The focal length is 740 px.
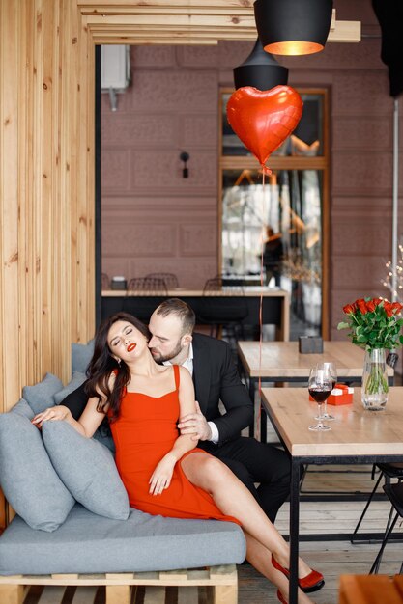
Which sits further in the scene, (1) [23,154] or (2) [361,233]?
(2) [361,233]

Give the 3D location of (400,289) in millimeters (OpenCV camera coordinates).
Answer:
(2484, -151, 9203)

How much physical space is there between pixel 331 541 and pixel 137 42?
3.67 m

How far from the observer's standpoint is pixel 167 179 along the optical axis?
9.31 m

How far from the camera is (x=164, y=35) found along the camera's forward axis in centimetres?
509

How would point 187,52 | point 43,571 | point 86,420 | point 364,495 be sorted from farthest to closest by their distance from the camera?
point 187,52 → point 364,495 → point 86,420 → point 43,571

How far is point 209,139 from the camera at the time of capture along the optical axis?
30.4 feet

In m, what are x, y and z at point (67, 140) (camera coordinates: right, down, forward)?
(-0.77, -0.93, 4.23)

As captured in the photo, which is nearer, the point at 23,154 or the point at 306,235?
the point at 23,154

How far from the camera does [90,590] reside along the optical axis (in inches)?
116

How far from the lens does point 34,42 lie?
10.7 ft

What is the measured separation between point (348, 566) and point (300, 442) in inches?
42.6

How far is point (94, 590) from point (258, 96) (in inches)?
102

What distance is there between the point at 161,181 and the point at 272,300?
239cm

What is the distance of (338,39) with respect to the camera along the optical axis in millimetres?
4977

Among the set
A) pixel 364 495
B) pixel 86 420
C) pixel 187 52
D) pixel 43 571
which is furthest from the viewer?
pixel 187 52

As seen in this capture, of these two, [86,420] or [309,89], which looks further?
[309,89]

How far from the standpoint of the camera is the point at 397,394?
10.9 ft

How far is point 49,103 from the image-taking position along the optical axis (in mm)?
3748

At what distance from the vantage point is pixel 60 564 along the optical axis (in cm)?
244

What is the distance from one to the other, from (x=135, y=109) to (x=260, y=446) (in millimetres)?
6723

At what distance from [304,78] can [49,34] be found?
5962 mm

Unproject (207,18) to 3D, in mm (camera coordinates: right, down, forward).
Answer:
(38, -1866, 4852)
